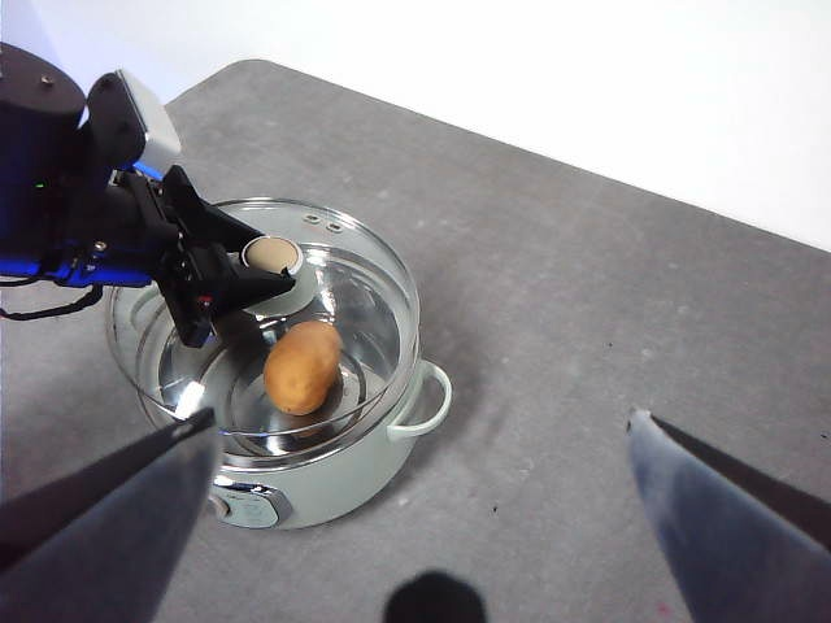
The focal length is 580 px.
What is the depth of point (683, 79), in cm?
72.7
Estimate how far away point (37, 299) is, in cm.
70.3
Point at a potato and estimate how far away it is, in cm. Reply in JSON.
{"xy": [303, 369], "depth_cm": 52.3}
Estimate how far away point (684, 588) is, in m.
0.109
